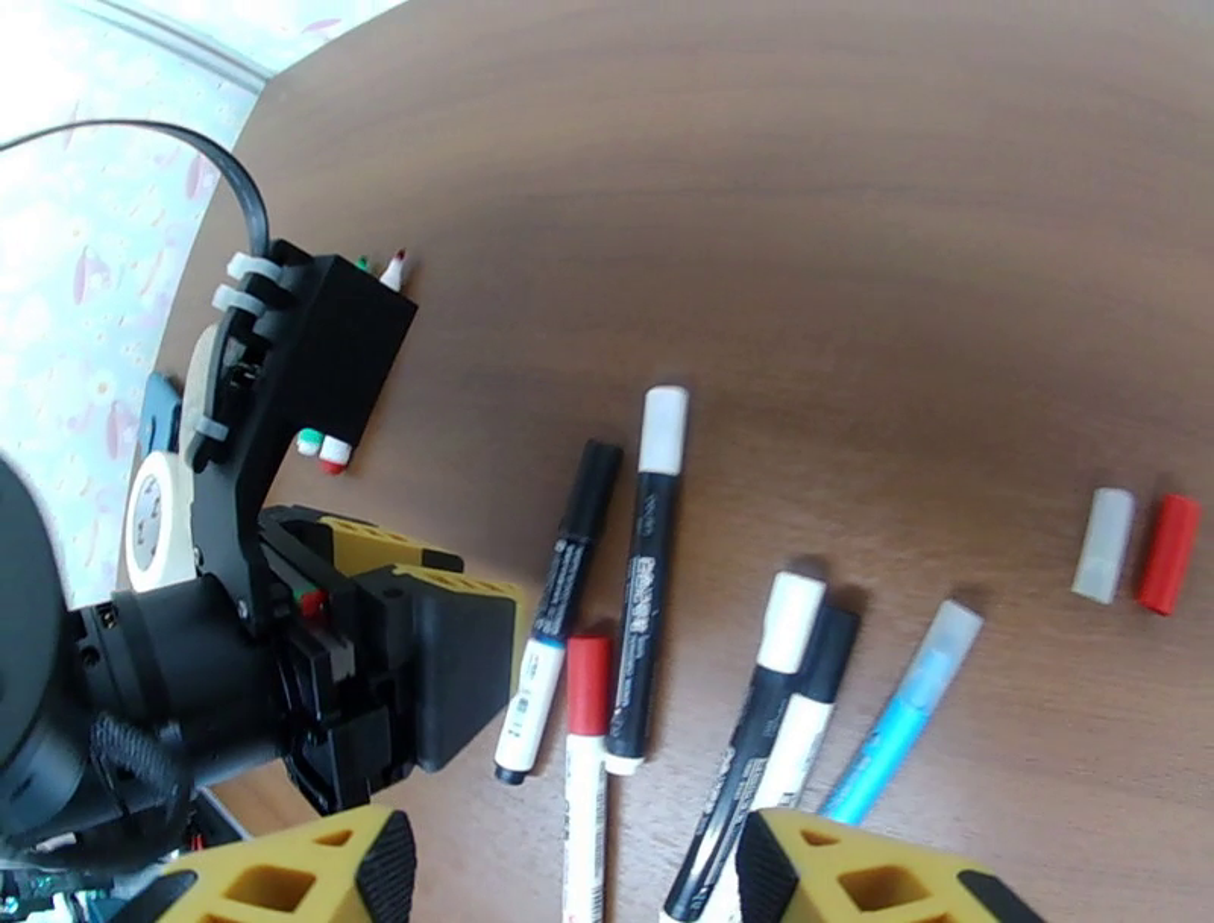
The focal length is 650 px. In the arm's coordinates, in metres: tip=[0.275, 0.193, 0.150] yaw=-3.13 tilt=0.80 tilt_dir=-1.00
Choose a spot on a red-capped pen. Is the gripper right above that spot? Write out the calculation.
Red-capped pen: at (586, 685)
Spot straight below the gripper: (781, 714)
Gap right in the image: about -0.074 m
Gap up in the image: about 0.009 m
Image right, in the arm's axes = (cos(yaw), sin(yaw)) = (cos(-3.13), sin(-3.13)) = (-1.000, -0.012)
Image up, in the arm's axes = (-sin(yaw), cos(yaw)) = (0.012, -1.000)
Move = gap right * image right + gap up * image up = -0.074 * (-1.000, -0.012) + 0.009 * (0.012, -1.000) = (0.074, -0.008) m
Target = tip + move = (0.275, 0.193) + (0.074, -0.008) = (0.349, 0.185) m
Length of the move = sqrt(0.074^2 + (-0.008)^2) = 0.074 m
Lined up (within 0.02 m)? 0.074 >= 0.02, so no
